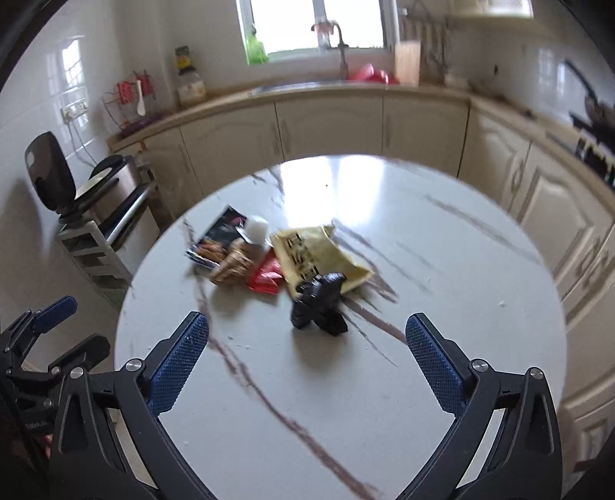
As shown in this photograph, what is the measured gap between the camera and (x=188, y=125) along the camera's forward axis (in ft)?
2.733

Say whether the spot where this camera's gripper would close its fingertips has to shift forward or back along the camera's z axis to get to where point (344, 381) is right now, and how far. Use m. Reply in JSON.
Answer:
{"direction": "forward", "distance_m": 0.033}

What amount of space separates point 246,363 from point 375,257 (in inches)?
6.57

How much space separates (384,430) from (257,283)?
0.591ft

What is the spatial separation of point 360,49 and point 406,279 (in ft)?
4.791

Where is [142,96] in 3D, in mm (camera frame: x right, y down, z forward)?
(-875, -822, 850)

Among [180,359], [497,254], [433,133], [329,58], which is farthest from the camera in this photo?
[329,58]

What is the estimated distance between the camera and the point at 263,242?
0.275 metres

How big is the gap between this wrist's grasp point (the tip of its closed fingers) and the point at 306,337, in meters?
0.075

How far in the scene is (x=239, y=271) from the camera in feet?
0.778

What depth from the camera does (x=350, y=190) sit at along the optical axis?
1.147 feet

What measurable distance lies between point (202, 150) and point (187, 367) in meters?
1.058

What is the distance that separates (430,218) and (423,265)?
0.088 meters

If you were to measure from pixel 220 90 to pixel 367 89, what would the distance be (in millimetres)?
917

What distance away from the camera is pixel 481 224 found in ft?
0.876

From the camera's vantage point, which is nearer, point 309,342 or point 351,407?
point 351,407

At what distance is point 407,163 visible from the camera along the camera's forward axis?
1.338ft

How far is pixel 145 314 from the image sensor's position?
0.223 m

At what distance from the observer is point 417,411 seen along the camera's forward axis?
0.134 metres

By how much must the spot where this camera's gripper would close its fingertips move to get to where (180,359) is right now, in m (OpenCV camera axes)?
(-0.050, 0.006, -0.053)

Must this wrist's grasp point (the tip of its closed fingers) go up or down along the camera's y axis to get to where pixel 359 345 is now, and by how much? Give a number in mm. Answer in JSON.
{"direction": "down", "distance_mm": 43}

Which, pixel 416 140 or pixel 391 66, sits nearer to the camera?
pixel 416 140

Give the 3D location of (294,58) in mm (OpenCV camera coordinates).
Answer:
(-66, -1114, 1061)

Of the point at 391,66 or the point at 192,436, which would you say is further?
the point at 391,66

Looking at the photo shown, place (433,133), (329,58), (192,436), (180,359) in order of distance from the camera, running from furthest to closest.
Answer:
1. (329,58)
2. (433,133)
3. (192,436)
4. (180,359)

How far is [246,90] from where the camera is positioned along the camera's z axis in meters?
1.116

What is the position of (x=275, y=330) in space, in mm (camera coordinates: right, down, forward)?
(-27, 72, 202)
